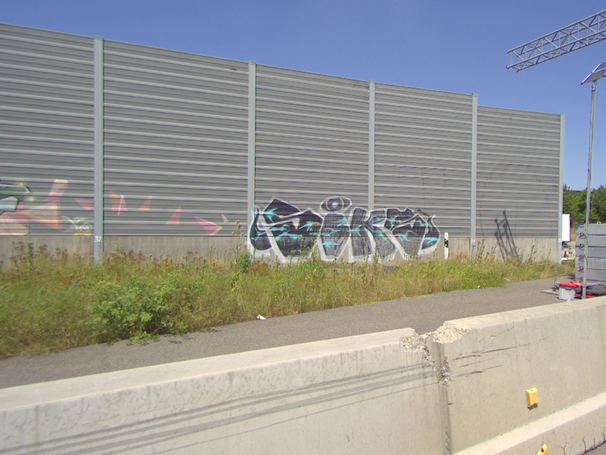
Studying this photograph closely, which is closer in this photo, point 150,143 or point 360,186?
point 150,143

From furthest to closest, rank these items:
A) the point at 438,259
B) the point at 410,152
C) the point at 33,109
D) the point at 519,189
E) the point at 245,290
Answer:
the point at 519,189 → the point at 410,152 → the point at 438,259 → the point at 33,109 → the point at 245,290

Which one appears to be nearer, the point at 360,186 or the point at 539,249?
the point at 360,186

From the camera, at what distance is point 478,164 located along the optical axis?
13837mm

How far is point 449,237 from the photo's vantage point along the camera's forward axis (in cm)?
1368

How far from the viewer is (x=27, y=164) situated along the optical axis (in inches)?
401

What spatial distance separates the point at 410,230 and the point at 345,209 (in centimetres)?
251

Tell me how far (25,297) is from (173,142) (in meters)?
6.80

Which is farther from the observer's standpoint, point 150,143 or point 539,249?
point 539,249

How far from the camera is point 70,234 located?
10.5 metres

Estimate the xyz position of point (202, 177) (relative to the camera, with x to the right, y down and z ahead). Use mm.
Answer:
(-2846, -1387, 11372)

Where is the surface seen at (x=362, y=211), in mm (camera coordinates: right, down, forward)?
(1979, -503, 12842)

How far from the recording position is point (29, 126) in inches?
402

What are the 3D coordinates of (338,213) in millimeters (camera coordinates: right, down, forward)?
(1156, -444, 12620)

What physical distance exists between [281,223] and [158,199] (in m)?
3.55

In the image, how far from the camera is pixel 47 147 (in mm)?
10356

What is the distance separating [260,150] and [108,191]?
4.25 m

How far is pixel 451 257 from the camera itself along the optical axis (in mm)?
13238

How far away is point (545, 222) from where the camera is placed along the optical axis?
14.6 m

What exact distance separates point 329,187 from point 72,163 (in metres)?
7.09

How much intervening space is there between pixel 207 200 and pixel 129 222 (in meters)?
2.11

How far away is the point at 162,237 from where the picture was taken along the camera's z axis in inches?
438

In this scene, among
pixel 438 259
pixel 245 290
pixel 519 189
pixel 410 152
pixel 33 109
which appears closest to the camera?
pixel 245 290
